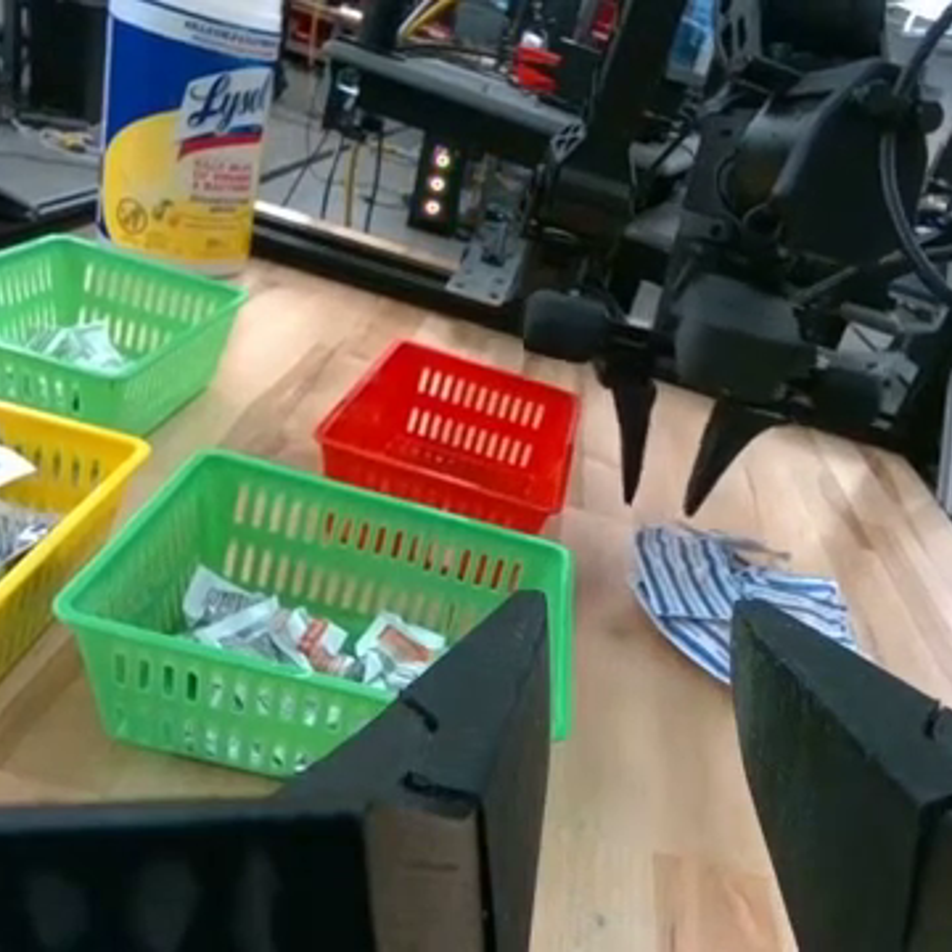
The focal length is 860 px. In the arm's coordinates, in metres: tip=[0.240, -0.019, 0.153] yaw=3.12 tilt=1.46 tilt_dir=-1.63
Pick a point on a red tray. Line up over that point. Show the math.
Red tray: pixel (453, 432)
Where the gripper would land: below the image
Gap right in the image ≈ -0.038 m
Gap up in the image ≈ 0.385 m
Image right, in the arm's axes = (cos(yaw), sin(yaw)) = (cos(3.12), sin(3.12)) = (-1.000, 0.022)
Image up, in the arm's axes = (-sin(yaw), cos(yaw)) = (-0.022, -1.000)
Move = gap right × image right + gap up × image up = -0.038 × (-1.000, 0.022) + 0.385 × (-0.022, -1.000) = (0.030, -0.386) m
Target = tip + move = (0.240, -0.019) + (0.030, -0.386) = (0.270, -0.405) m
Length of the move = √(0.030² + (-0.386)²) = 0.387 m
Lined up already (within 0.02 m)? 0.387 ≥ 0.02, so no
